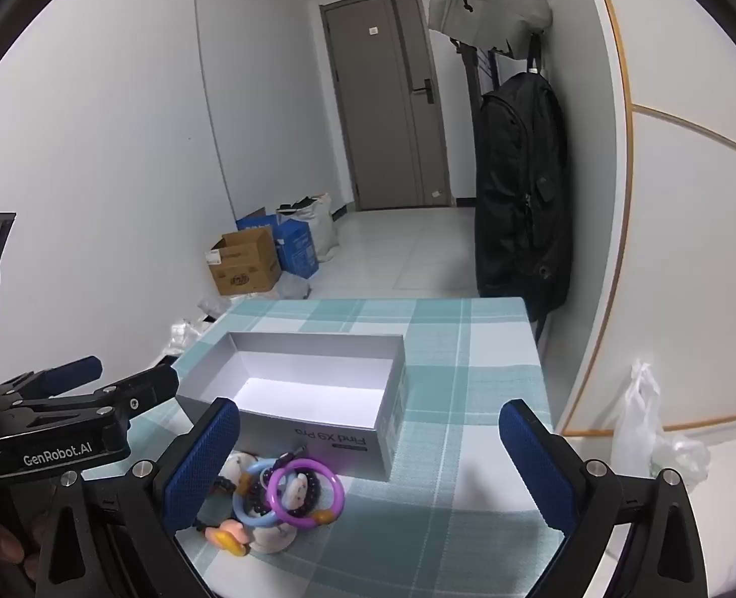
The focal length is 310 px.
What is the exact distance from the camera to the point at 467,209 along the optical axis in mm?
2333

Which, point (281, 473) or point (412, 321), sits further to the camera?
point (412, 321)

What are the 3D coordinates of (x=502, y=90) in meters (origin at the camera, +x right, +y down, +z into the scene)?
(0.225, -0.356, 0.403)

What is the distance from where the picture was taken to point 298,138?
1888 mm

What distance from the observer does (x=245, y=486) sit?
0.608 feet

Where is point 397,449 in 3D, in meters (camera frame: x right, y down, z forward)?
(0.023, 0.115, 0.217)

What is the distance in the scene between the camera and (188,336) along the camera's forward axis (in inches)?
40.60

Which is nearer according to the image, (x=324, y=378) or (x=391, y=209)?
(x=324, y=378)

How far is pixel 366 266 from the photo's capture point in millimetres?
1601

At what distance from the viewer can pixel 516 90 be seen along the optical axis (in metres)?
0.378

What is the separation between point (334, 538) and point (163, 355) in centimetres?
115.1

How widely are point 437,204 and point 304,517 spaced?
100.93 inches

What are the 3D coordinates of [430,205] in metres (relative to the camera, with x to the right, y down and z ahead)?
(0.527, -0.787, 2.502)

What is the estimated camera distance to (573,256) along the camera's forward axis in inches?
17.37

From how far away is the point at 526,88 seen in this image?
0.367 m

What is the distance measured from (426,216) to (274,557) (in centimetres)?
232.5

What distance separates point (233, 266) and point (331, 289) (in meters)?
0.469

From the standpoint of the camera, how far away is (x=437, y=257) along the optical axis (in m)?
1.584

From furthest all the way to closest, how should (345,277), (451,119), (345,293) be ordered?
(451,119), (345,277), (345,293)

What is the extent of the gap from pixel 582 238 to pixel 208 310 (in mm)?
1299

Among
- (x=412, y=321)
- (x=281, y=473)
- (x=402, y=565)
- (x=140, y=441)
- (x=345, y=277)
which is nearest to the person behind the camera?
(x=402, y=565)

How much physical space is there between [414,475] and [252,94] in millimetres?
1862

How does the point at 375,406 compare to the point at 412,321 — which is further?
the point at 412,321
